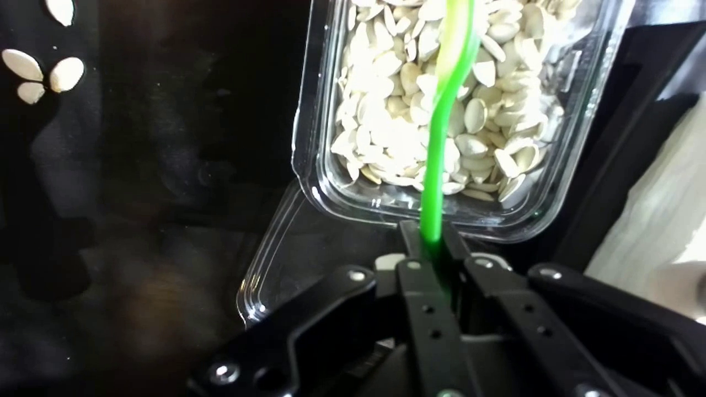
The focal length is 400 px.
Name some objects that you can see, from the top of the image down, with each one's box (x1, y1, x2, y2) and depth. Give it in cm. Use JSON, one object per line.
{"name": "clear plastic container", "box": [292, 0, 634, 243], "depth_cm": 20.0}
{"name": "white pumpkin seed", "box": [486, 23, 520, 45], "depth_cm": 20.2}
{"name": "white pumpkin seed", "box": [481, 35, 506, 62], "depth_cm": 20.1}
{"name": "white pumpkin seed", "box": [472, 48, 496, 87], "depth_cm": 20.5}
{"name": "white pumpkin seed", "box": [2, 49, 44, 82], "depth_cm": 22.4}
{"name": "white pumpkin seed", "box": [50, 57, 85, 93], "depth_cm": 22.8}
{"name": "white pumpkin seed", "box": [17, 82, 45, 105], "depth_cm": 22.8}
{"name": "white plastic bag", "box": [586, 94, 706, 319], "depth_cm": 23.1}
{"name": "white pumpkin seed", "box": [464, 98, 488, 133], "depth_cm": 21.6}
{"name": "white pumpkin seed", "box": [494, 149, 520, 178], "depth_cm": 22.0}
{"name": "white pumpkin seed", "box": [461, 157, 495, 171], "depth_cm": 22.6}
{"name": "white pumpkin seed", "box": [470, 168, 492, 184], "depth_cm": 22.8}
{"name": "white pumpkin seed", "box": [498, 174, 526, 202], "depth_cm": 22.6}
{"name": "clear plastic container", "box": [237, 181, 403, 325], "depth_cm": 27.4}
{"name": "white pumpkin seed", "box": [442, 182, 465, 195], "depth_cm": 23.2}
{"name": "white pumpkin seed", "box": [467, 183, 499, 193], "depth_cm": 23.2}
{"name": "white pumpkin seed", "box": [461, 189, 495, 202], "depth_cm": 23.6}

